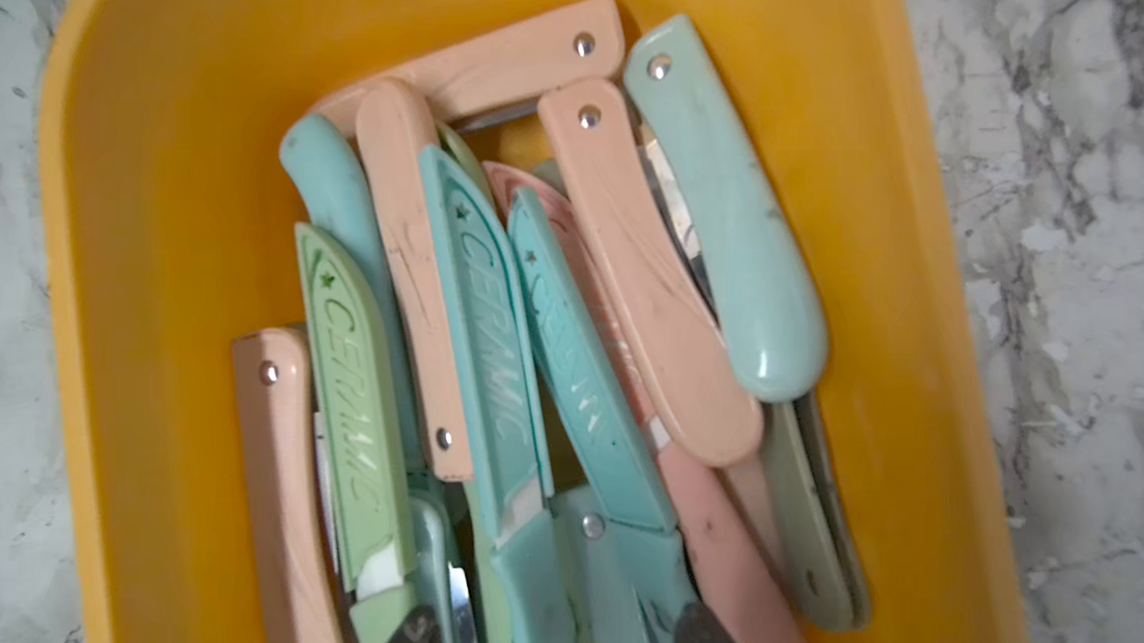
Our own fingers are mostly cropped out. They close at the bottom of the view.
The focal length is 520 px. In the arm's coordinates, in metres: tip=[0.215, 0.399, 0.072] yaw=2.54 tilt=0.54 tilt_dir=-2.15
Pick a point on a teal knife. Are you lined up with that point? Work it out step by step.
Teal knife: pixel (531, 603)
Going straight down, the gripper lands at: (548, 570)
Gap right in the image ≈ -0.004 m
Gap up in the image ≈ -0.006 m
Image right, in the arm's axes = (cos(yaw), sin(yaw)) = (cos(2.54), sin(2.54)) = (-0.824, 0.566)
Image up, in the arm's axes = (-sin(yaw), cos(yaw)) = (-0.566, -0.824)
Move = gap right × image right + gap up × image up = -0.004 × (-0.824, 0.566) + (-0.006) × (-0.566, -0.824) = (0.007, 0.003) m
Goal = tip + move = (0.215, 0.399) + (0.007, 0.003) = (0.222, 0.402) m
Length of the move = √(0.007² + 0.003²) = 0.008 m
Lined up (within 0.02 m)? 0.008 < 0.02, so yes
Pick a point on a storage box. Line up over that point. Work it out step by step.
Storage box: pixel (155, 200)
Going straight down, the gripper lands at: (548, 570)
Gap right in the image ≈ -0.088 m
Gap up in the image ≈ 0.081 m
Image right, in the arm's axes = (cos(yaw), sin(yaw)) = (cos(2.54), sin(2.54)) = (-0.824, 0.566)
Image up, in the arm's axes = (-sin(yaw), cos(yaw)) = (-0.566, -0.824)
Move = gap right × image right + gap up × image up = -0.088 × (-0.824, 0.566) + 0.081 × (-0.566, -0.824) = (0.027, -0.117) m
Goal = tip + move = (0.215, 0.399) + (0.027, -0.117) = (0.242, 0.282) m
Length of the move = √(0.027² + (-0.117)²) = 0.120 m
Lined up before moving (within 0.02 m)? 0.120 ≥ 0.02, so no
